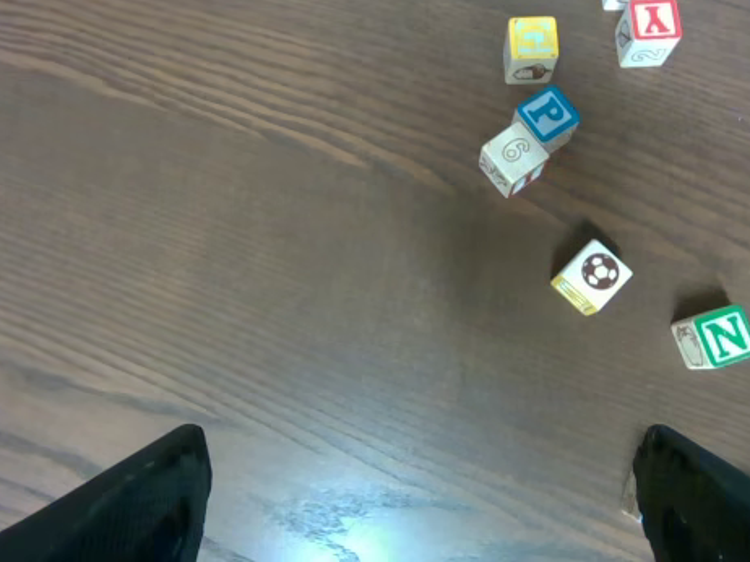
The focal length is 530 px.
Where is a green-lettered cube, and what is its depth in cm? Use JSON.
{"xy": [715, 337], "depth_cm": 29.1}
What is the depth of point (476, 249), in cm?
33.7
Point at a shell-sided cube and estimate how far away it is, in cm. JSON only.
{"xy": [531, 41], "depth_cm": 33.2}
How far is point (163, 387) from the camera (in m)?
0.33
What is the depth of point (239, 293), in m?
0.34
